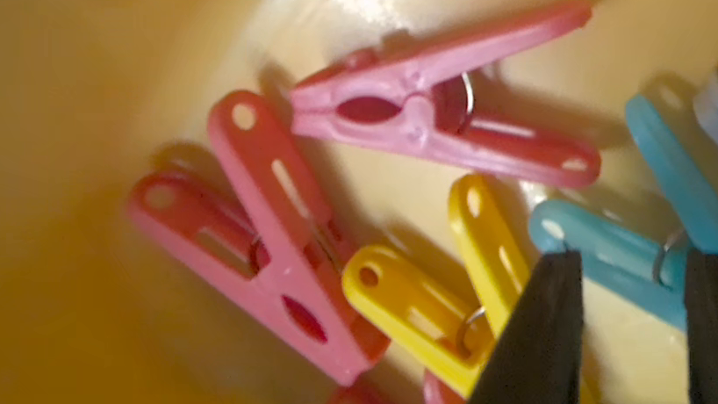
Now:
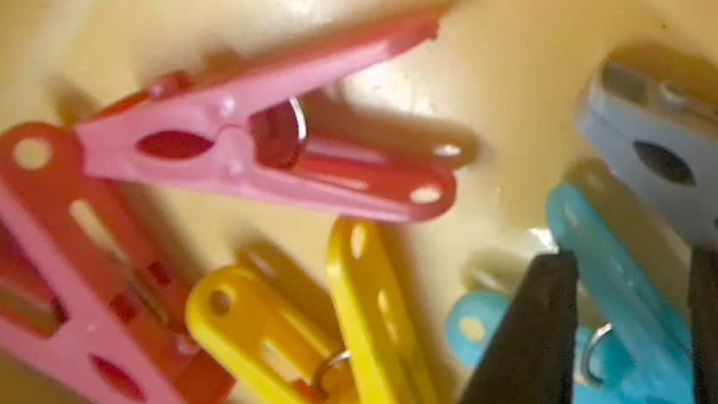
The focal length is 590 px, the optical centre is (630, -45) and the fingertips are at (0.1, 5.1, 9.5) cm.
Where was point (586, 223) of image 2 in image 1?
[710, 208]
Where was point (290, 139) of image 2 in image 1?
[460, 110]
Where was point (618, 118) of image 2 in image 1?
out of view
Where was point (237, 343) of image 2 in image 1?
[388, 308]
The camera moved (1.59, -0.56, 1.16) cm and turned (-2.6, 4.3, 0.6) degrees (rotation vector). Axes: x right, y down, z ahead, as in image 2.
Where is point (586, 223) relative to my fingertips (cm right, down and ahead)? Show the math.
In image 1: (710, 208)
Lens distortion: small
Corrected for the turn = (710, 208) rotated by (2.6, -4.3, -0.6) degrees = (667, 175)
Disparity in x = 667 - 586 = 81 px
Pixels from centre = 667 - 630 = 37 px
Depth = (focal length * move right - pixels from centre * move ahead) / disparity = (590 * 1.59 - 37 * 1.16) / 81 = (938.1 - 42.92) / 81 = 895.18 / 81 = 11.1 cm
Right of the camera ~ -0.8 cm
Down from the camera ~ 4.7 cm
From the fingertips = (right, down, depth) - fingertips = (-0.8, 4.7, 11.1) - (0.1, 5.1, 9.5) = (-0.9, -0.4, 1.6) cm
Is that point where the fingertips would close? maybe
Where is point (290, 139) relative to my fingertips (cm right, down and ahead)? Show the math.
In image 1: (460, 110)
Lens distortion: small
Corrected for the turn = (460, 110) rotated by (2.6, -4.3, -0.6) degrees = (415, 87)
Disparity in x = 415 - 290 = 125 px
Pixels from centre = 415 - 630 = -215 px
Depth = (focal length * move right - pixels from centre * move ahead) / disparity = (590 * 1.59 - (-215) * 1.16) / 125 = (938.1 - (-249.4)) / 125 = 1187.5 / 125 = 9.5 cm
Right of the camera ~ -5.5 cm
Down from the camera ~ 2.8 cm
From the fingertips = (right, down, depth) - fingertips = (-5.5, 2.8, 9.5) - (0.1, 5.1, 9.5) = (-5.6, -2.3, 0.0) cm
Is that point where the fingertips would close? no
